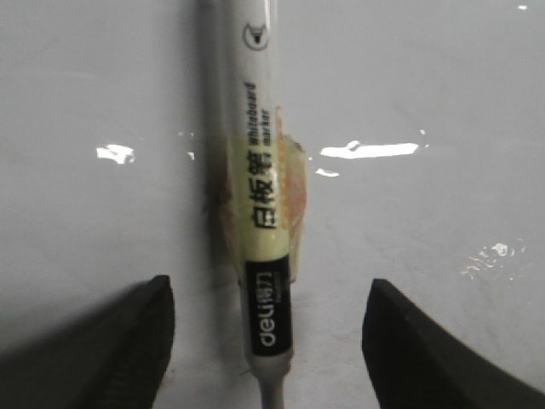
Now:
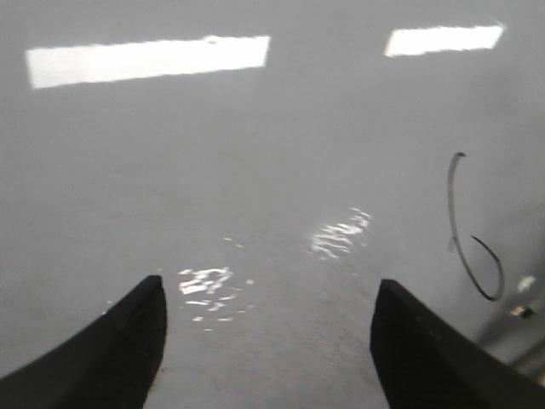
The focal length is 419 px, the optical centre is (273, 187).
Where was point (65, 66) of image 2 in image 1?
out of view
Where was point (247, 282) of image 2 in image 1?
hidden
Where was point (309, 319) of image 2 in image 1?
hidden
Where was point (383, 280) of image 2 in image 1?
on the gripper
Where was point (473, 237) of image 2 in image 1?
out of view
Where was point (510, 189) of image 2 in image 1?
out of view
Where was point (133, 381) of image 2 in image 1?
on the gripper
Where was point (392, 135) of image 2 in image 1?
out of view
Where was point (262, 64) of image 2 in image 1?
out of view
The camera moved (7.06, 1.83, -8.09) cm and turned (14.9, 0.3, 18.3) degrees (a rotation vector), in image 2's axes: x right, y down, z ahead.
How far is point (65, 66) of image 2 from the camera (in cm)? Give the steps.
Same point in image 1: out of view, so can't triangulate
Depth ≈ 21.5 cm
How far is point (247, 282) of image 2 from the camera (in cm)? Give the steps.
Same point in image 1: hidden, so can't triangulate
Depth ≈ 23.3 cm
